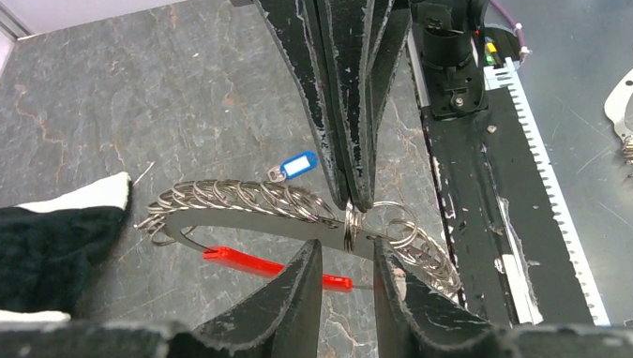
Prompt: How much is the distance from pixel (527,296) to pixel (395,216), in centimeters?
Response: 16cm

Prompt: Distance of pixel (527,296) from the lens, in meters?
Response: 0.37m

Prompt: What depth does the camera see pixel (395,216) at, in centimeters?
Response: 45cm

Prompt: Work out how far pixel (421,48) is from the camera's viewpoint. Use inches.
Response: 22in

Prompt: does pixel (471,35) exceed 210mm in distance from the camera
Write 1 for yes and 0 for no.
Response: 1

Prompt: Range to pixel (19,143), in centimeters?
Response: 67cm

